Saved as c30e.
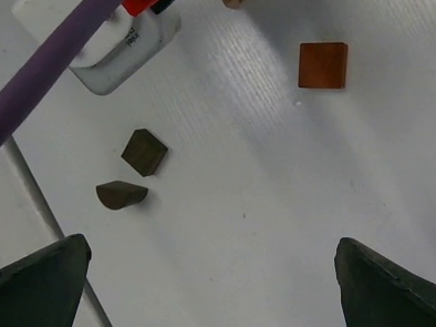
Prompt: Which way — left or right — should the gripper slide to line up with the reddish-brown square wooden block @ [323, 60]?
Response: Right.

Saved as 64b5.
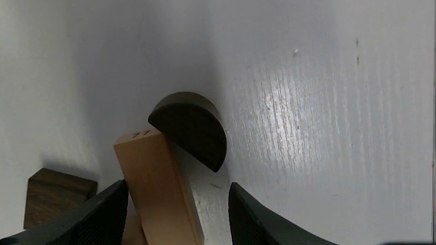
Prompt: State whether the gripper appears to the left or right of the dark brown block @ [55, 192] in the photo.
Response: Right.

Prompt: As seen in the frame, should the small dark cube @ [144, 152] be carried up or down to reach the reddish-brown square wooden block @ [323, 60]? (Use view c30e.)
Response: Up.

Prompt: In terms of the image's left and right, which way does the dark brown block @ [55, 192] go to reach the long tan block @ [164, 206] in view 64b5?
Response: Right.

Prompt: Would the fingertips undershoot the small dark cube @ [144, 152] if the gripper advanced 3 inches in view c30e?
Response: Yep.

